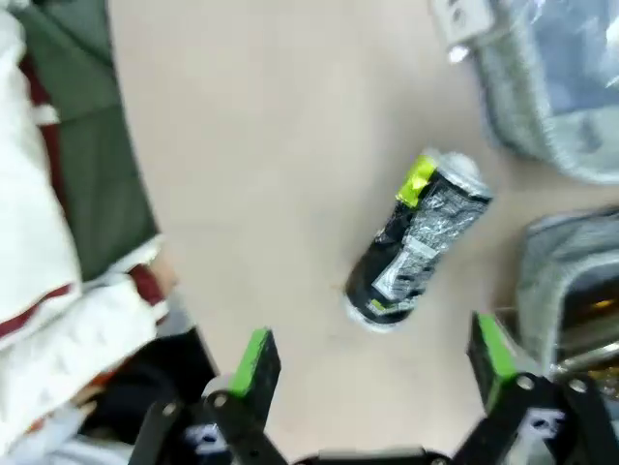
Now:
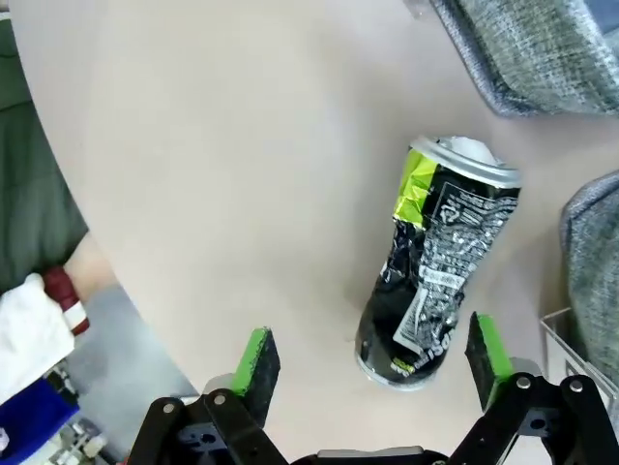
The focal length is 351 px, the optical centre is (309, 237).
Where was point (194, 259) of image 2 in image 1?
[227, 195]
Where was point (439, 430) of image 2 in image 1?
[388, 388]
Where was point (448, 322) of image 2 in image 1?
[418, 288]
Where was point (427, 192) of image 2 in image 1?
[425, 183]
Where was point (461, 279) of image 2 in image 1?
[435, 252]
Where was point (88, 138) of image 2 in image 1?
[158, 74]
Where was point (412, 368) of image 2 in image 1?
[385, 310]
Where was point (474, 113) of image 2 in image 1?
[473, 139]
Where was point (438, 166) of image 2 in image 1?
[436, 168]
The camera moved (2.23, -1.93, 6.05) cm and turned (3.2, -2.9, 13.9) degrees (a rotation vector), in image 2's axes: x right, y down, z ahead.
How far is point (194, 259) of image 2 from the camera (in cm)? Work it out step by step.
In image 1: (227, 195)
Lens distortion: small
Without the rotation = (227, 195) rotated by (-3.2, 2.9, -13.9) degrees = (240, 233)
Parallax in x = 240 − 194 = 46 px
Pixels from centre = 240 − 309 = -69 px
Depth = (focal length × move right − pixels from centre × move ahead) ÷ parallax = (351 × 2.23 − (-69) × 6.05) ÷ 46 = (782.73 − (-417.45)) ÷ 46 = 1200.18 ÷ 46 = 26.1 cm
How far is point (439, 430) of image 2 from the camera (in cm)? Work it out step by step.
In image 1: (388, 388)
Lens distortion: too large to triangulate
Depth ≈ 25.6 cm
